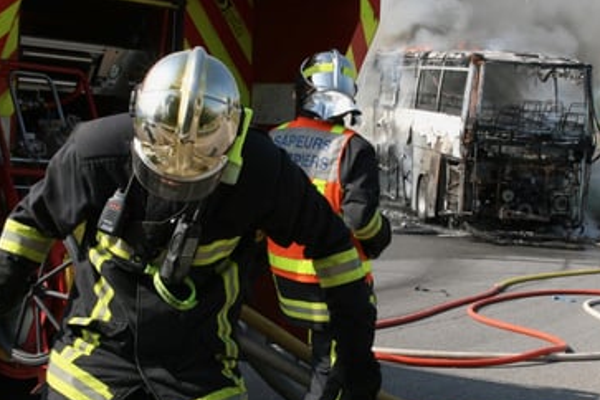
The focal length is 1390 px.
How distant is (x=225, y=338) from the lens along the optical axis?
371 centimetres

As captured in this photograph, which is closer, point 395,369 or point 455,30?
point 395,369

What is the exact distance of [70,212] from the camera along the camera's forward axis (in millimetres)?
3654

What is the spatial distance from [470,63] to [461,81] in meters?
0.29

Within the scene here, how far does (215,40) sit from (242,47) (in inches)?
7.5

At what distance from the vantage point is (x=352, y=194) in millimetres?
5844

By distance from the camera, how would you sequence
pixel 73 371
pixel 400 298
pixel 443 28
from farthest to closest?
1. pixel 443 28
2. pixel 400 298
3. pixel 73 371

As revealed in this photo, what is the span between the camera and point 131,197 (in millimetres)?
3611

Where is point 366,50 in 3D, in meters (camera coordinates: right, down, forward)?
(0.34, -0.77, 7.18)

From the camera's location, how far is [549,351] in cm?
973

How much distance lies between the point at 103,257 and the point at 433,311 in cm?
782

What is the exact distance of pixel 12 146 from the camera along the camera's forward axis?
6.50 meters

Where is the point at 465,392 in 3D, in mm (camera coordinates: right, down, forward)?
(1018, 1186, 8506)

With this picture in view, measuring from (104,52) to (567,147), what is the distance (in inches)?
527

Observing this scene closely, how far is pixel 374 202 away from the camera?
5831 mm

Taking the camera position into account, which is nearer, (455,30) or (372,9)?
(372,9)

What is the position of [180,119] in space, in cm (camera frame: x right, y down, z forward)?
(-29, -20, 344)

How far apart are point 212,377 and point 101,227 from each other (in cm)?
49

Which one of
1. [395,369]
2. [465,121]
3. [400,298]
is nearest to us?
[395,369]

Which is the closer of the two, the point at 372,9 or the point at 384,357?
the point at 372,9

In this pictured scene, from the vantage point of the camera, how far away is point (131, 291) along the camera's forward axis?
3621 mm

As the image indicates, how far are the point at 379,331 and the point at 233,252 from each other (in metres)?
7.07

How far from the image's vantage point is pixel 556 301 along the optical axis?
12.9 meters
